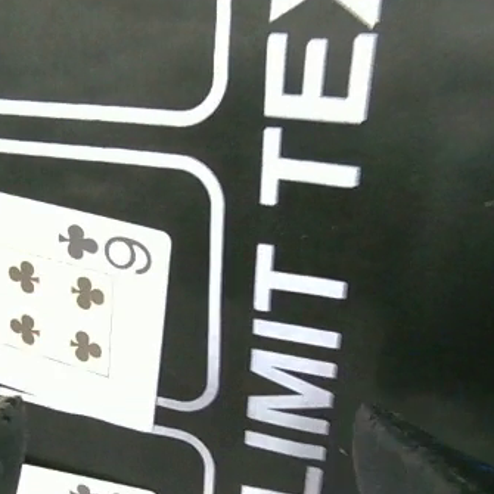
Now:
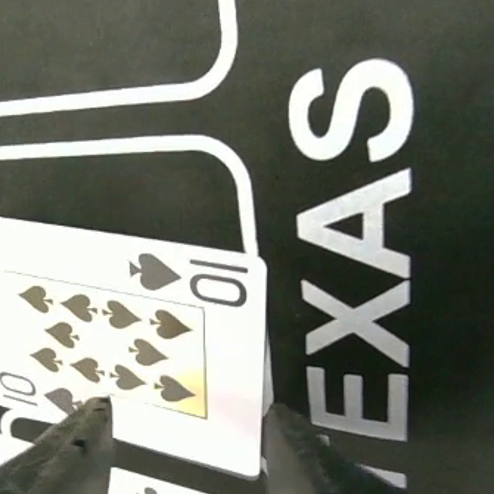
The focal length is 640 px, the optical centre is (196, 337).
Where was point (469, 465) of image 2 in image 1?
[427, 152]
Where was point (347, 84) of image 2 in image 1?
out of view
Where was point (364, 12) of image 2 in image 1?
out of view
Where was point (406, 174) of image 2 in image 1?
out of view
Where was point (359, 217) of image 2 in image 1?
out of view
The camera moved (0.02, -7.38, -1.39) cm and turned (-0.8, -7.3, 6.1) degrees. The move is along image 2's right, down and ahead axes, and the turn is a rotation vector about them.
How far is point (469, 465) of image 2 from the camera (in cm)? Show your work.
Match in image 1: (427, 152)
Lens distortion: small
Corrected for the turn = (427, 152) rotated by (0.8, 7.3, -6.1) degrees = (502, 102)
Parallax in y = 102 - 465 = -363 px
Pixels from centre = 102 - 337 = -235 px
Depth = (focal length * move down - pixels from centre * move ahead) / parallax = (640 * (-7.38) - (-235) * (-1.39)) / (-363) = (-4723.2 - 326.65) / (-363) = -5049.85 / (-363) = 13.9 cm
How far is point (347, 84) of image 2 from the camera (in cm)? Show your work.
Match in image 1: out of view, so can't triangulate
Depth ~ 11.3 cm
